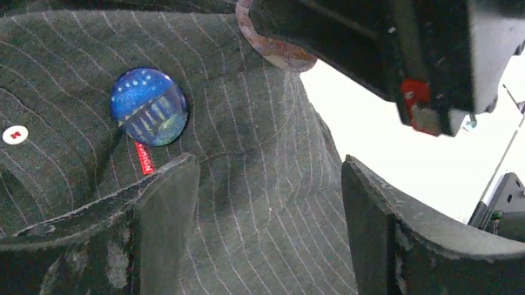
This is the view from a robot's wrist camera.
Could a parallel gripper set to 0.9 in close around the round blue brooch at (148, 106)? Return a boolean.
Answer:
false
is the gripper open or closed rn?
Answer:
It's open, with a wide gap between the fingers.
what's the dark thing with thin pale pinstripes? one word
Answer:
fabric
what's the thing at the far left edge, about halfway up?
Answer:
small white disc with red centre
